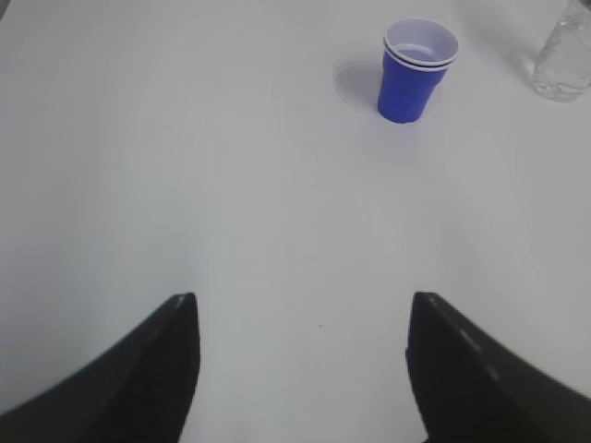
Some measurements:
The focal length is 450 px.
Along the viewing direction, how far away is the spot at (x=157, y=282)?
Answer: Approximately 37.1 cm.
What's the distance from my viewpoint to the spot at (x=186, y=134)?
Answer: Approximately 46.7 cm.
Find the depth of the cup seen at (x=414, y=71).
Answer: Approximately 44.3 cm.
From this vantage point, how far off is the spot at (x=359, y=15)?
Answer: Approximately 61.6 cm.
How much further from the lens than the spot at (x=330, y=317) is the spot at (x=139, y=41)?
Answer: Approximately 18.4 cm.
What is the Euclidean distance between the cup seen at (x=414, y=71) and the spot at (x=139, y=41)?
Answer: Approximately 32.6 cm.
what is distance between the spot at (x=359, y=15) and the spot at (x=189, y=202)
Answer: Approximately 37.1 cm.
